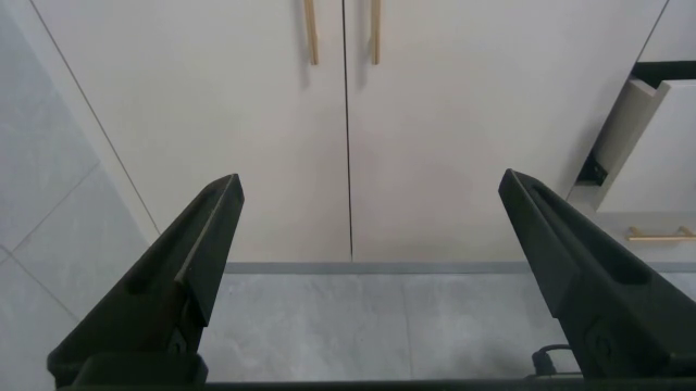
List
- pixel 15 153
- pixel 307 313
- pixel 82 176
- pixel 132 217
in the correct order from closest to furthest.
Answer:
pixel 15 153 < pixel 82 176 < pixel 132 217 < pixel 307 313

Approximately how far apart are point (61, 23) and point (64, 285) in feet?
1.21

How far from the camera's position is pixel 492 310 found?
0.76m

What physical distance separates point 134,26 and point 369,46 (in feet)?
0.99

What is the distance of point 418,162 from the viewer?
0.57 metres

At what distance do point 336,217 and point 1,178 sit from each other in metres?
0.47

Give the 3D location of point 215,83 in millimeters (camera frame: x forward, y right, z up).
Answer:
(487, -178, 170)

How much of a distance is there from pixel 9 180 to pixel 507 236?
788 millimetres

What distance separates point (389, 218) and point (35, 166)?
0.54 m

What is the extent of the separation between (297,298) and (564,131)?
0.62m

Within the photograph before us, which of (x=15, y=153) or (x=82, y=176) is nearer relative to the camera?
(x=15, y=153)

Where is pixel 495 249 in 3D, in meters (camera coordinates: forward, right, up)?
(0.700, 0.306, -0.091)

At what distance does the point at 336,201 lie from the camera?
24.72 inches

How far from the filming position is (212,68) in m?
0.47

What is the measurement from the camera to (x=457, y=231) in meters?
0.67

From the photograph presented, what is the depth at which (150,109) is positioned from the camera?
0.52 m

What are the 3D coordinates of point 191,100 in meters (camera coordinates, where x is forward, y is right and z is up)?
(0.505, -0.219, 0.151)

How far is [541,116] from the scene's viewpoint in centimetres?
50.4

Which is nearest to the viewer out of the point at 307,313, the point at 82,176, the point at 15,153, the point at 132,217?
the point at 15,153

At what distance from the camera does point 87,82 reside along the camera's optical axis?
1.612 ft

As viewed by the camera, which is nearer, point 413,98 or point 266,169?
point 413,98

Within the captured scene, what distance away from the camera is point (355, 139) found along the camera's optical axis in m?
0.54

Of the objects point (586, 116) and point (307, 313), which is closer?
point (586, 116)
